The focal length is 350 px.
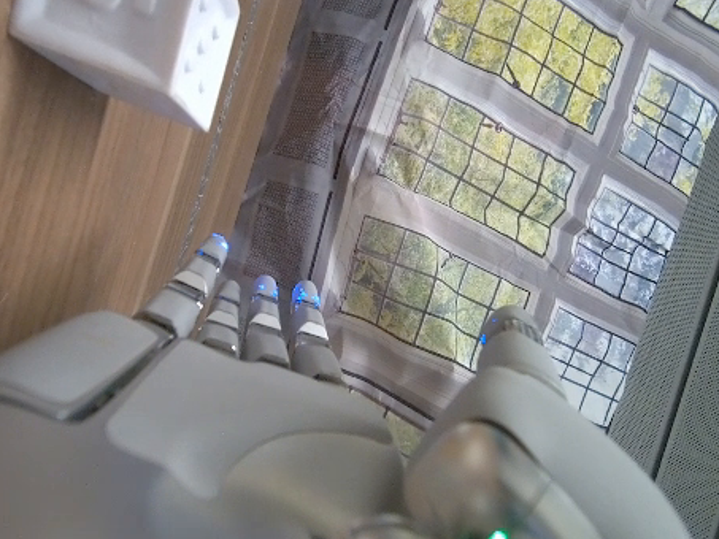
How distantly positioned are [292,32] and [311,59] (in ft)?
0.208

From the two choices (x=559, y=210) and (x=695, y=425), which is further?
(x=695, y=425)

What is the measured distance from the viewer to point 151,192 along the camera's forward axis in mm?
233

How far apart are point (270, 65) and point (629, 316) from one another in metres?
0.784

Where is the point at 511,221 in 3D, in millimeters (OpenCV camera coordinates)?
(260, -77, 671)

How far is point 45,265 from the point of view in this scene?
0.144 metres

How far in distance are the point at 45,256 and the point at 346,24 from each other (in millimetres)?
610

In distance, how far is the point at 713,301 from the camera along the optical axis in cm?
141.9

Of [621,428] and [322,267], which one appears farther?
[621,428]

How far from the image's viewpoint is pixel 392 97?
0.602 meters

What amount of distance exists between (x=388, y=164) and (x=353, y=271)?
0.174 m

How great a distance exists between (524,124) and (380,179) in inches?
10.92

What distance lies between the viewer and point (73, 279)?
17.0 centimetres

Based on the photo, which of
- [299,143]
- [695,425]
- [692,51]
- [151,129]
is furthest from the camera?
[695,425]

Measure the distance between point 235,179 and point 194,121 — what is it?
0.376 m

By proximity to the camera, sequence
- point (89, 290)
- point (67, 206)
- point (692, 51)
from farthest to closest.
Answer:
point (692, 51) → point (89, 290) → point (67, 206)

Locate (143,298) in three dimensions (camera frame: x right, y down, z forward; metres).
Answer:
(-0.184, 0.023, 0.275)

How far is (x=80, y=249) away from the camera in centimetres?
16.8

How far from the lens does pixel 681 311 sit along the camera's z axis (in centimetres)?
139.0

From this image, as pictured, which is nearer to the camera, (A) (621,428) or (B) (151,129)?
(B) (151,129)

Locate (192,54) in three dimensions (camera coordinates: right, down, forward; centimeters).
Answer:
(-6.1, -7.2, 12.3)

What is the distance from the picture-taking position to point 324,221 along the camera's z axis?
60.4 cm

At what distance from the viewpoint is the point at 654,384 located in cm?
138.1
